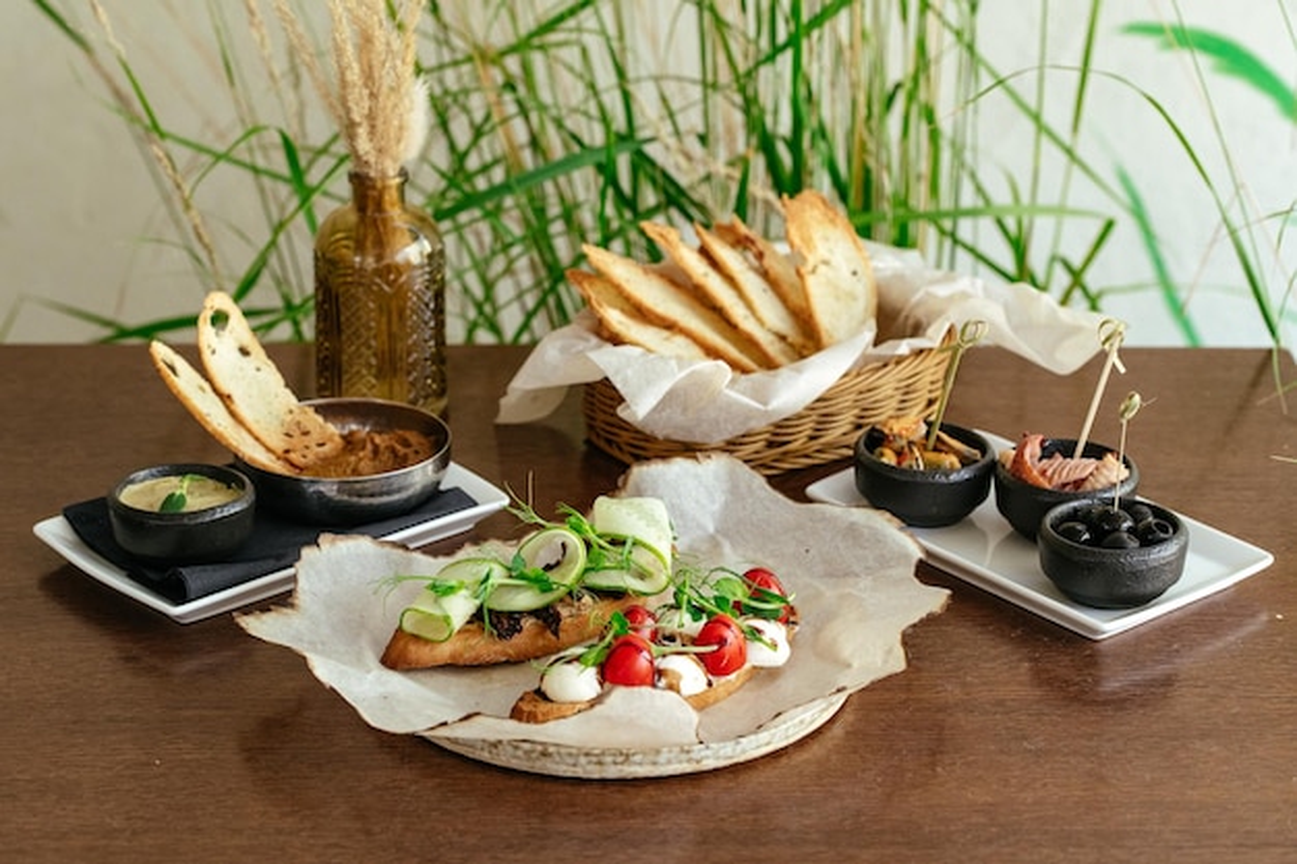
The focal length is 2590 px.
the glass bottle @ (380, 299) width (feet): 0.3
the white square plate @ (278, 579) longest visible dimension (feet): 0.8
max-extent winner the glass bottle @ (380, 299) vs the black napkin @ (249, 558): black napkin
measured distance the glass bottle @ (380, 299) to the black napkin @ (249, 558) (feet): 0.9
